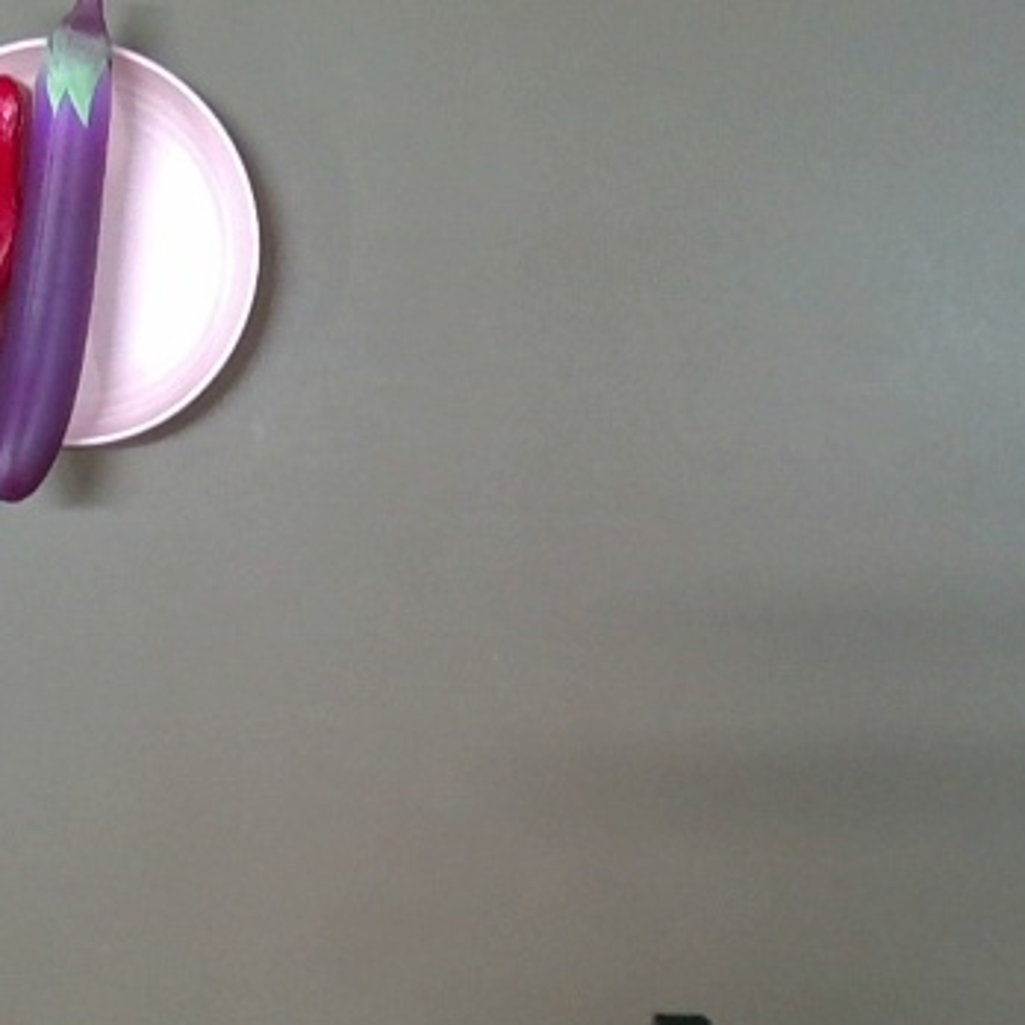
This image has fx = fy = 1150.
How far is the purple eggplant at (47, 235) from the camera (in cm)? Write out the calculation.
Physical size ≈ 3.6 cm
Edge pixels: (19, 231), (95, 242)
Size in pixels = √((95 − 19)² + (242 − 231)²) = 77 px
Depth = focal length × physical size ÷ size in pixels = 1150 × 3.6 ÷ 77 = 53.8 cm
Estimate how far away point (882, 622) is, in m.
0.613
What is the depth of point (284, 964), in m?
0.662
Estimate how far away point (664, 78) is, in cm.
57.2
